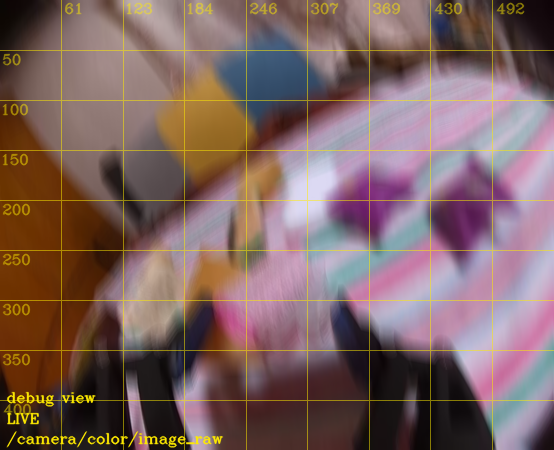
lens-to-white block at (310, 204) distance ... 20 cm
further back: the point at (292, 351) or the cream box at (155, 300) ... the cream box at (155, 300)
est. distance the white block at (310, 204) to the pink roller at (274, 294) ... 12 cm
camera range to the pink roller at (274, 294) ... 11 cm
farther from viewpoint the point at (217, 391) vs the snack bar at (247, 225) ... the snack bar at (247, 225)
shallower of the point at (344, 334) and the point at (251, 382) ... the point at (344, 334)
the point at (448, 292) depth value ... 9 cm
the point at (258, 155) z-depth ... 45 cm
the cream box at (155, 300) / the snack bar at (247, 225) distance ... 14 cm
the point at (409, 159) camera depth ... 18 cm
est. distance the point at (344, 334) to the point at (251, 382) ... 9 cm
